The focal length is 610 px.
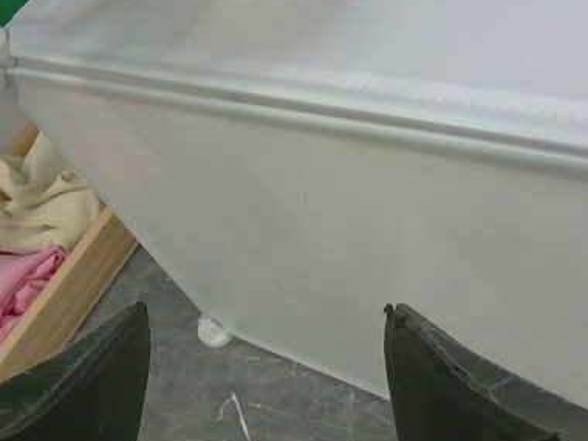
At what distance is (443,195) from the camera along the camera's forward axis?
0.205 m

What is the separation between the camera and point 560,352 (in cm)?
25.3

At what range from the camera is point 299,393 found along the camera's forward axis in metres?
0.477

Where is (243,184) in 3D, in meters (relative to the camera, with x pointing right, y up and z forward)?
(-0.023, 0.016, 0.273)

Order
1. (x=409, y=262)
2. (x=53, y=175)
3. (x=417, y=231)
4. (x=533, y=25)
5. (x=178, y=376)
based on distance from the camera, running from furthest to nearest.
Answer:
1. (x=53, y=175)
2. (x=178, y=376)
3. (x=409, y=262)
4. (x=417, y=231)
5. (x=533, y=25)

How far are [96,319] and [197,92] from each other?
16.50 inches

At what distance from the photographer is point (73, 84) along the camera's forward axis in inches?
10.85

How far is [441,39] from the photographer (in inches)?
8.11

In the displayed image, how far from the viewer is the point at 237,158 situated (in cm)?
25.6

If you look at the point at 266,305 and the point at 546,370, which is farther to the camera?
the point at 266,305

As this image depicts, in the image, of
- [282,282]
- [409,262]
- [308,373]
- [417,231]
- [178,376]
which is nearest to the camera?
[417,231]

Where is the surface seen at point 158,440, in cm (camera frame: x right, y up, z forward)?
(-11.3, -18.4, 49.1)

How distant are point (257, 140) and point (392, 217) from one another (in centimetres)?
6.0

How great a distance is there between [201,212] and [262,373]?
219 millimetres

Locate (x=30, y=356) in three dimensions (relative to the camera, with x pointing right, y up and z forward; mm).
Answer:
(-249, -129, 553)

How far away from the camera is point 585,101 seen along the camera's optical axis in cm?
17.0

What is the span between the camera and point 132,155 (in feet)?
1.010

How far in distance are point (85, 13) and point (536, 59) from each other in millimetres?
216

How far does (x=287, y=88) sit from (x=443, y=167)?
0.062 meters

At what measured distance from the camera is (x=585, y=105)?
16.9 cm

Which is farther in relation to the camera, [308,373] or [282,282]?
[308,373]

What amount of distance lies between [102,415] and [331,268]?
203 mm

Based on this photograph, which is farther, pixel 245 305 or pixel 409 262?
pixel 245 305
